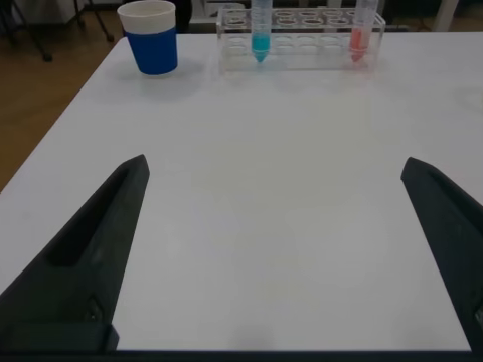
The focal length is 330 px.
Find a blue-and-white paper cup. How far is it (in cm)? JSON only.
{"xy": [151, 36], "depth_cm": 43.3}
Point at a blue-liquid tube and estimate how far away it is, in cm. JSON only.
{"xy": [259, 51], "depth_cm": 47.7}
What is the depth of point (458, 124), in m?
0.398
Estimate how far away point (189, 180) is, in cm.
32.7
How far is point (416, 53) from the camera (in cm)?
55.2
